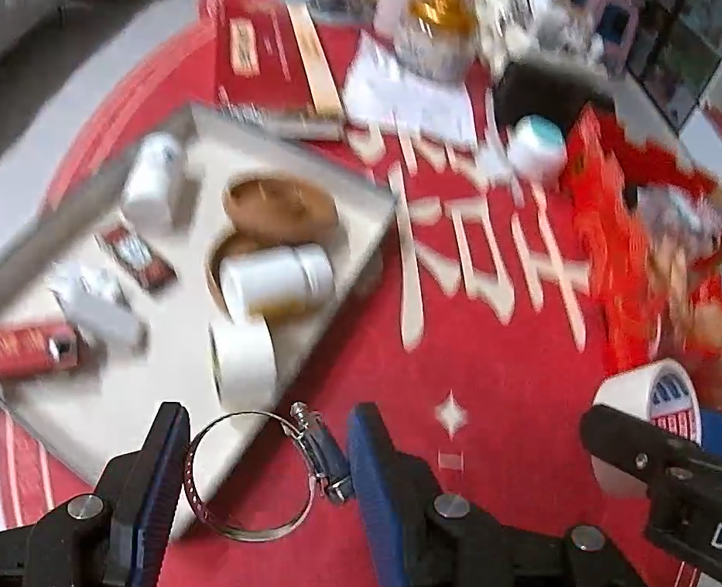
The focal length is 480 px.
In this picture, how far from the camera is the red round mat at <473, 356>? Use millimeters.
343 millimetres

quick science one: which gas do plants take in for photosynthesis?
Carbon dioxide

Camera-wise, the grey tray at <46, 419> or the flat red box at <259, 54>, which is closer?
the grey tray

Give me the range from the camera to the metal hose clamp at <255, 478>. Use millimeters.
256 millimetres

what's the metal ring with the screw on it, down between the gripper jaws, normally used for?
It's a hose clamp, used to tighten a hose onto a fitting so it doesn't leak or slip off.

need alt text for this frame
Robot gripper with a metal ring clamp above a cluttered red tabletop and a tray of small items.

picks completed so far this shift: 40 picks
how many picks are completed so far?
40 picks

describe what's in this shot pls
A gripper with blue-lined jaws is at a metal ring clamp over a red-covered table, with a tray of white bottles and small items to the left and assorted clutter at the back.

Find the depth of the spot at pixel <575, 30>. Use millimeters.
502 millimetres

